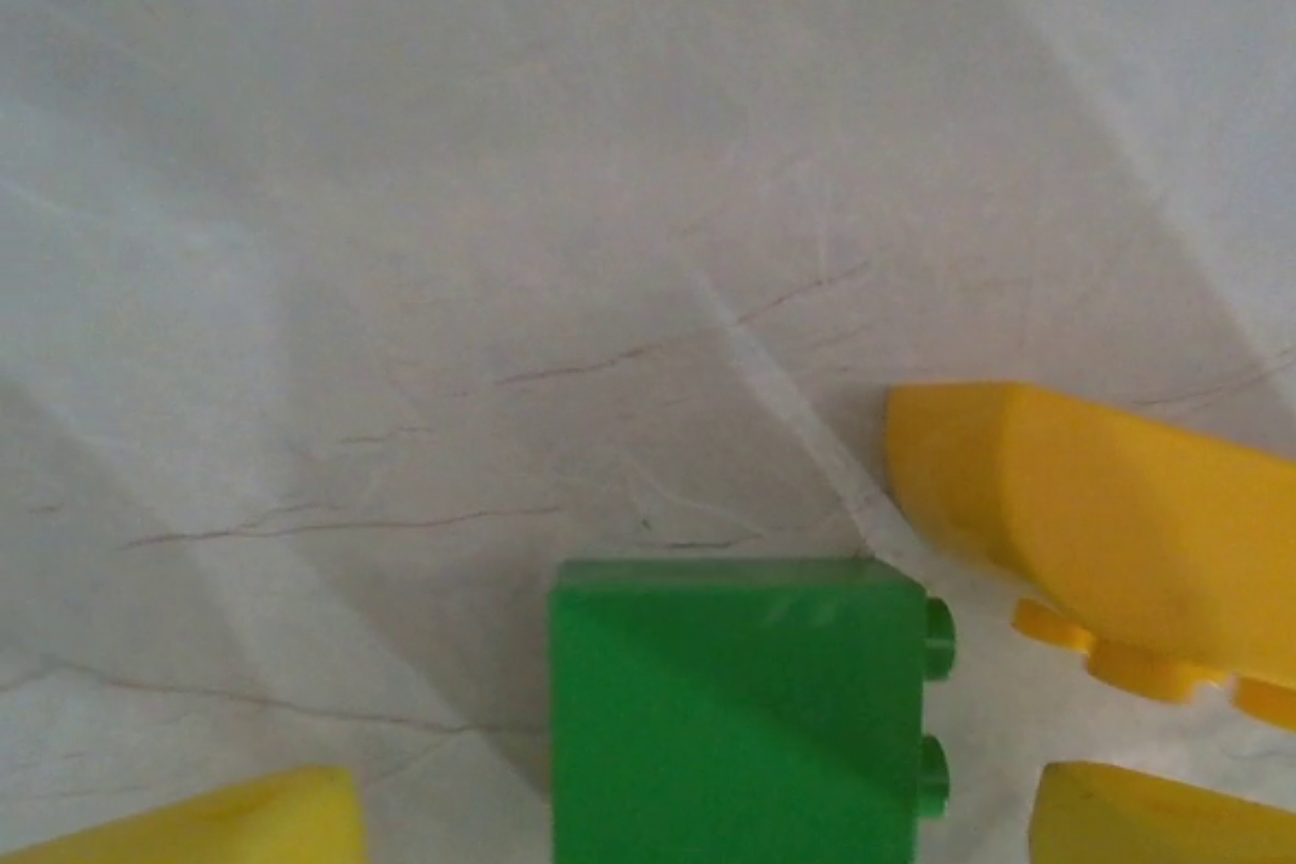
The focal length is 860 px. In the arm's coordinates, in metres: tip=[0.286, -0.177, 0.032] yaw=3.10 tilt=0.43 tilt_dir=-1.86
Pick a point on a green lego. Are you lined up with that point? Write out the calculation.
Green lego: pixel (737, 740)
Spot straight below the gripper: (696, 811)
Offset right in the picture ≈ 0.004 m
Offset up in the picture ≈ 0.009 m
Picture right, in the arm's axes = (cos(yaw), sin(yaw)) = (cos(3.10), sin(3.10)) = (-0.999, 0.042)
Picture up, in the arm's axes = (-sin(yaw), cos(yaw)) = (-0.042, -0.999)
Move = offset right · picture right + offset up · picture up = 0.004 · (-0.999, 0.042) + 0.009 · (-0.042, -0.999) = (-0.004, -0.009) m
Target = tip + move = (0.286, -0.177) + (-0.004, -0.009) = (0.282, -0.186) m
Length of the move = √((-0.004)² + (-0.009)²) = 0.010 m
Lined up (within 0.02 m)? 0.010 < 0.02, so yes
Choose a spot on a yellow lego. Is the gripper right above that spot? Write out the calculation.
Yellow lego: pixel (1191, 560)
Spot straight below the gripper: (696, 811)
Offset right in the picture ≈ 0.039 m
Offset up in the picture ≈ 0.030 m
Picture right, in the arm's axes = (cos(yaw), sin(yaw)) = (cos(3.10), sin(3.10)) = (-0.999, 0.042)
Picture up, in the arm's axes = (-sin(yaw), cos(yaw)) = (-0.042, -0.999)
Move = offset right · picture right + offset up · picture up = 0.039 · (-0.999, 0.042) + 0.030 · (-0.042, -0.999) = (-0.040, -0.028) m
Target = tip + move = (0.286, -0.177) + (-0.040, -0.028) = (0.246, -0.205) m
Length of the move = √((-0.040)² + (-0.028)²) = 0.049 m
Lined up (within 0.02 m)? 0.049 ≥ 0.02, so no
